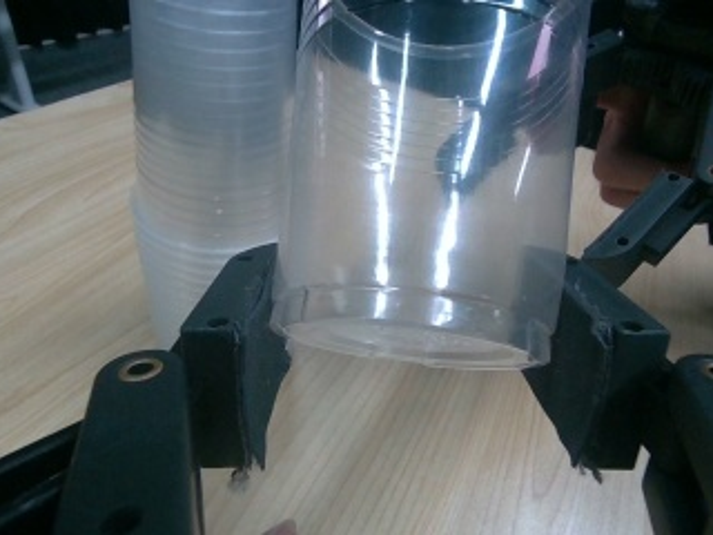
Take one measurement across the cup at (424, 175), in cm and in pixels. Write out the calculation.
True size ≈ 5.0 cm
Opposite edges: (290, 163), (570, 189)
Apparent size = √((570 - 290)² + (189 - 163)²) = 281 px
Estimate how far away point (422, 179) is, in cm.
7.7
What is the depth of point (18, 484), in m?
0.06
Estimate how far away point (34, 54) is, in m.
1.94
